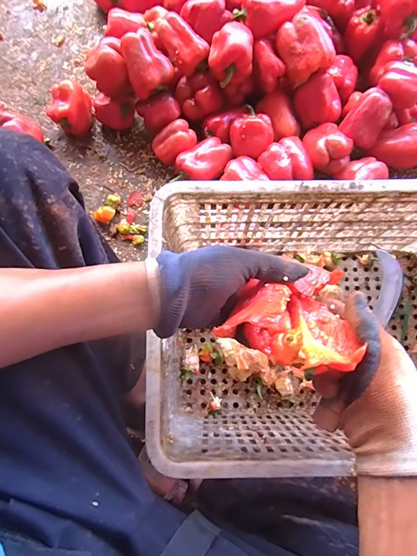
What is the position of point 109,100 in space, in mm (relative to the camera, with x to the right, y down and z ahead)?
(-216, -385, 749)

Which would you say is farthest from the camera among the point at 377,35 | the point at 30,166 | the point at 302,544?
the point at 377,35

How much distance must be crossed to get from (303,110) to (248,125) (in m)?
0.139

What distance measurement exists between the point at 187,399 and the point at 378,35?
842 mm

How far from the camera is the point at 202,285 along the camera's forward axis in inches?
12.01

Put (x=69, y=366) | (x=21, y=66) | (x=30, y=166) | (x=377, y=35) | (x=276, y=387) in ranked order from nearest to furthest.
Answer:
(x=30, y=166)
(x=69, y=366)
(x=276, y=387)
(x=377, y=35)
(x=21, y=66)

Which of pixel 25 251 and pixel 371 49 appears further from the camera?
pixel 371 49

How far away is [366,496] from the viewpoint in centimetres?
29.3

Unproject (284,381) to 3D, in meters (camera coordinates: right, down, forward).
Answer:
(0.139, 0.190, 0.631)

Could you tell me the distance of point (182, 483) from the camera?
0.503 meters

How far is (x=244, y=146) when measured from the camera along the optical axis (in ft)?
2.258

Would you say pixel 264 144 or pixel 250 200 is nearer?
pixel 250 200

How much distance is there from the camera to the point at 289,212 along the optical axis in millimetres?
510

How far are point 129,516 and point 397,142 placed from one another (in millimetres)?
767

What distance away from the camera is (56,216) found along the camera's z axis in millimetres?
320

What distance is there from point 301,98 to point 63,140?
54.1 cm

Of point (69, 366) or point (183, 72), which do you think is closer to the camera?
point (69, 366)

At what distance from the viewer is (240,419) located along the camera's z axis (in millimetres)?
599

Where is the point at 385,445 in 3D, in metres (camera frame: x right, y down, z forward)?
(0.149, 0.142, 0.291)

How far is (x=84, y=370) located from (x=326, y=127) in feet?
2.085

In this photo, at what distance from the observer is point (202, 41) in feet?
2.189

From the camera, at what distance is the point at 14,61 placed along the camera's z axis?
875mm

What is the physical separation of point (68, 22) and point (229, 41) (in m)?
0.528
